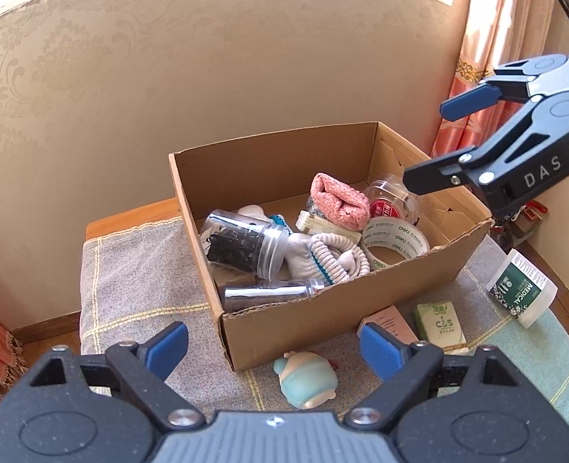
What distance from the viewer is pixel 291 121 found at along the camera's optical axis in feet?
2.232

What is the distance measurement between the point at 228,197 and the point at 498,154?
0.328 meters

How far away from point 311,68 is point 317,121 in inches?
5.42

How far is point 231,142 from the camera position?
341mm

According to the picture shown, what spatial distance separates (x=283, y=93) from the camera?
627 mm

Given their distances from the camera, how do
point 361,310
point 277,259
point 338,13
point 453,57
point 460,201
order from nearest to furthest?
point 361,310
point 277,259
point 460,201
point 338,13
point 453,57

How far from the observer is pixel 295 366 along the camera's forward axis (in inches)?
8.90

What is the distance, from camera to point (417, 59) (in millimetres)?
685

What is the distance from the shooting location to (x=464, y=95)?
20.1 cm

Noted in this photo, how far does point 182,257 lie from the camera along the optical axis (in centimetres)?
34.5

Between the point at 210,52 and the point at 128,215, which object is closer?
the point at 128,215

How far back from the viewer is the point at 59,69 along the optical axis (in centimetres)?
38.4

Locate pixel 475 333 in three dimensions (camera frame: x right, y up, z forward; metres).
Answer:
(0.220, -0.112, 0.290)

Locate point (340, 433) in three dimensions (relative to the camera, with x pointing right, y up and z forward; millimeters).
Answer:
(11, -39, 50)

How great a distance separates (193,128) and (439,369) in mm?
622

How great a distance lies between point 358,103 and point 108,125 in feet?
1.901

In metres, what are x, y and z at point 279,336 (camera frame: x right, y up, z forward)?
(-0.004, -0.079, 0.224)

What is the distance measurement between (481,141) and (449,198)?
62.4 centimetres

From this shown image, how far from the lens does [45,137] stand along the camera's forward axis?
44.8 centimetres

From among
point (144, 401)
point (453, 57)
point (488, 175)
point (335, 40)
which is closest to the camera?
point (144, 401)

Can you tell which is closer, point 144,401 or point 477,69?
point 144,401

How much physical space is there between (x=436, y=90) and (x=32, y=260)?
1.214 m

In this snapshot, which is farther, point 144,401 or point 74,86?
point 74,86
